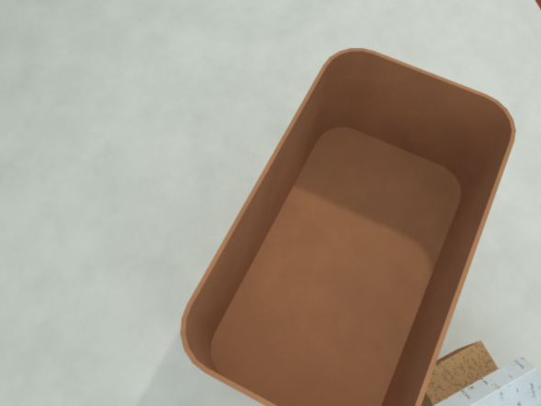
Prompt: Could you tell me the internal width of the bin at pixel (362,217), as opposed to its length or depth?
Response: 21.4 cm

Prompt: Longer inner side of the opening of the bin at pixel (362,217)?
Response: 38.1 cm

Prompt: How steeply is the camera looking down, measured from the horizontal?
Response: 68°

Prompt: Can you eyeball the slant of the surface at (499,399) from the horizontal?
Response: 42°

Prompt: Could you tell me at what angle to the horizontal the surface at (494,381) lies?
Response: 48°

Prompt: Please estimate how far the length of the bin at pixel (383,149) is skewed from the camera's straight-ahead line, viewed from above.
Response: 31°

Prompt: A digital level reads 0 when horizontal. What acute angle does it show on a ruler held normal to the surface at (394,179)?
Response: 90°

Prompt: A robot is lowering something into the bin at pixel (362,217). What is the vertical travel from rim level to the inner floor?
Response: 17.2 cm

